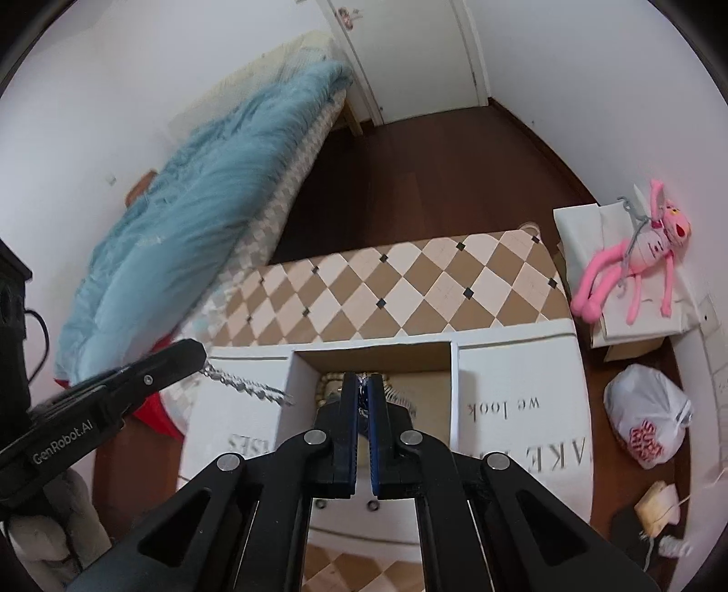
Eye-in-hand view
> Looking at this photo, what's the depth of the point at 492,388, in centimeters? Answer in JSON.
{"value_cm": 27.7}
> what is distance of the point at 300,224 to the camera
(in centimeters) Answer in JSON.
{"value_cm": 141.1}
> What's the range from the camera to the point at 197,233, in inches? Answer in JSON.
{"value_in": 19.2}
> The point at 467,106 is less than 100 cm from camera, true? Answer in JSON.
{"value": false}
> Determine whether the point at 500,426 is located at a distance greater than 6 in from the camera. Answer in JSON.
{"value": true}
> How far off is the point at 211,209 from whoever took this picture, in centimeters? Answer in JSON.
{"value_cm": 51.6}
